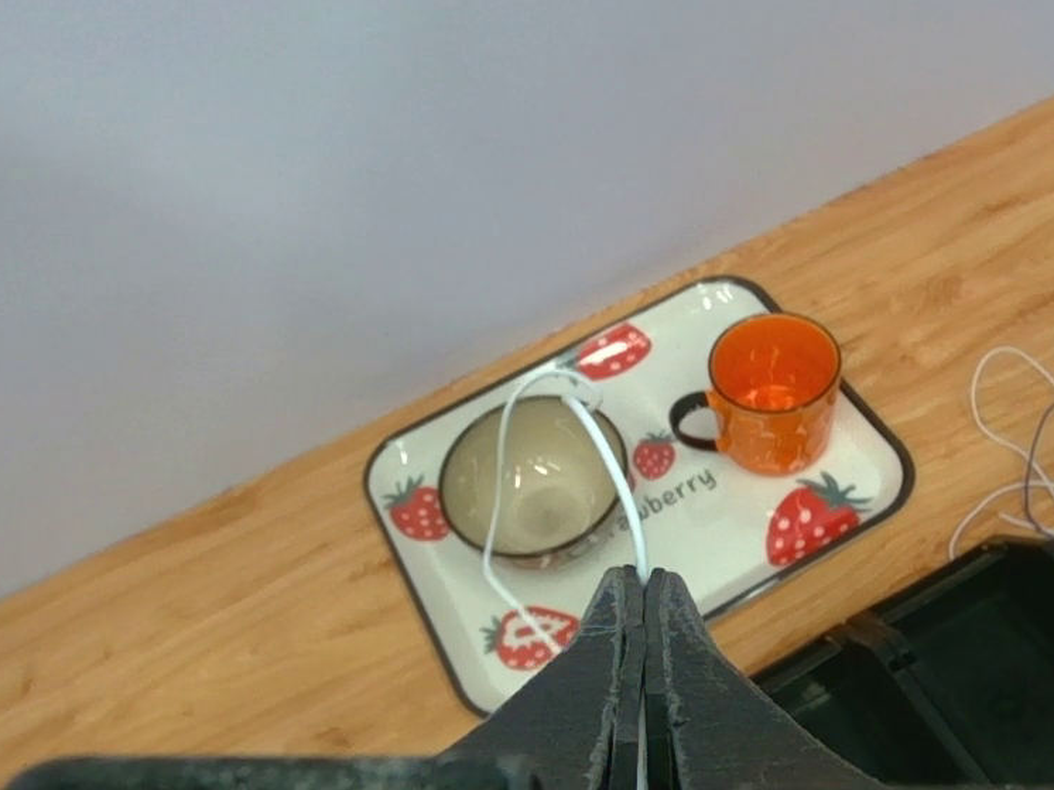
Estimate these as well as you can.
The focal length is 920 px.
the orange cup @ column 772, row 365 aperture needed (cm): 9.0
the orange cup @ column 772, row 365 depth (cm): 65.0
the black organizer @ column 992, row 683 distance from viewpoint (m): 0.576
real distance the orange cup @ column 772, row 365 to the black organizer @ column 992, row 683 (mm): 257
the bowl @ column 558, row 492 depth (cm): 65.8
